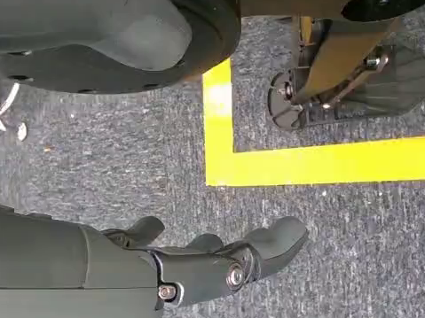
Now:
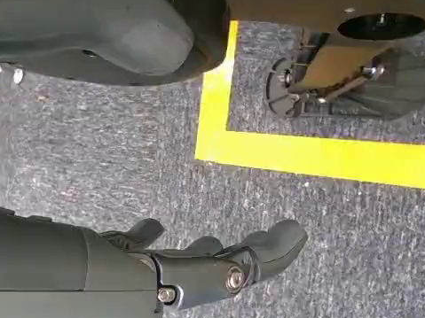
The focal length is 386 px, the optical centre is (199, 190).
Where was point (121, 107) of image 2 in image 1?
[126, 147]
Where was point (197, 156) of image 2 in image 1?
[208, 183]
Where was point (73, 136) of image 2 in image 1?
[82, 183]
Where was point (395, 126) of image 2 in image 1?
[404, 120]
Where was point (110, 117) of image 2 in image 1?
[116, 158]
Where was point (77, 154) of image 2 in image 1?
[88, 199]
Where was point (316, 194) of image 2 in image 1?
[335, 202]
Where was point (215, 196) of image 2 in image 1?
[232, 220]
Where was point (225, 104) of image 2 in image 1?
[229, 128]
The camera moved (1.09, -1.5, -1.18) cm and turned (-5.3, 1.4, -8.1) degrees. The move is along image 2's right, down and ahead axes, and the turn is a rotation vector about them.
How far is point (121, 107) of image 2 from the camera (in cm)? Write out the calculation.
Same point in image 1: (126, 147)
Lens distortion: small
With the camera's turn undone = (126, 147) rotated by (5.3, -1.4, 8.1) degrees = (124, 99)
Disparity in y = 99 - 107 = -8 px, too small to triangulate
Depth ≈ 86.8 cm
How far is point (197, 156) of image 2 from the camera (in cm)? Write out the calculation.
Same point in image 1: (208, 183)
Lens distortion: small
With the camera's turn undone = (208, 183) rotated by (5.3, -1.4, 8.1) degrees = (202, 148)
Disparity in y = 148 - 156 = -8 px, too small to triangulate
Depth ≈ 76.5 cm
